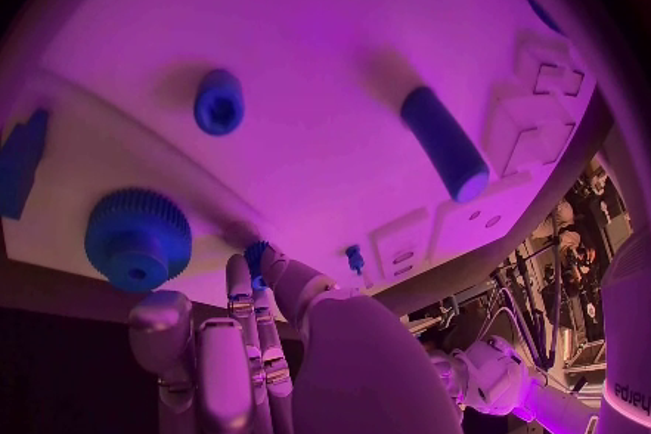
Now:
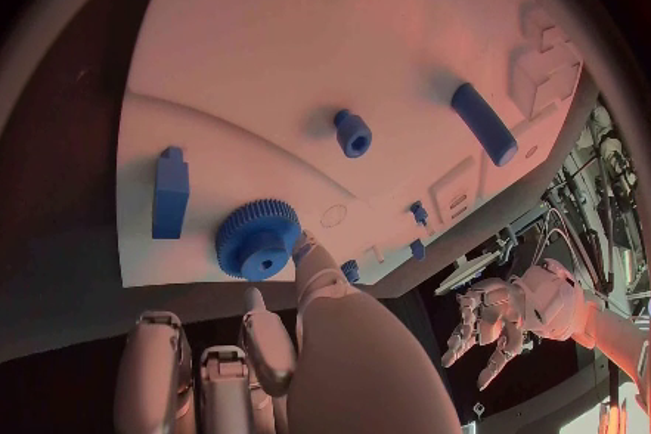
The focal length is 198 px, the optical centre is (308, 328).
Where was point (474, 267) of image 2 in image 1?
[415, 328]
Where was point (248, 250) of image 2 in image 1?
[115, 249]
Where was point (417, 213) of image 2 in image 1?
[352, 258]
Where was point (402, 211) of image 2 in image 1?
[336, 253]
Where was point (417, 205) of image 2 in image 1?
[353, 250]
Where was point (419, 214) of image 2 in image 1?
[355, 261]
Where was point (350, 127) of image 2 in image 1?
[210, 85]
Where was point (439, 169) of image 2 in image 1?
[383, 211]
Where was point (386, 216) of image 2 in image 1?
[312, 252]
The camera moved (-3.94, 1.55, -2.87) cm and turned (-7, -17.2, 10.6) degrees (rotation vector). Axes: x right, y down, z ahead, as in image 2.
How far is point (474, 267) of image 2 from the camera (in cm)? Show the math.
Same point in image 1: (415, 328)
Lens distortion: too large to triangulate
Depth ≈ 120.2 cm
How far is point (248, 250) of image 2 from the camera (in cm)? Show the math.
Same point in image 1: (115, 249)
Lens distortion: too large to triangulate
Depth ≈ 11.6 cm
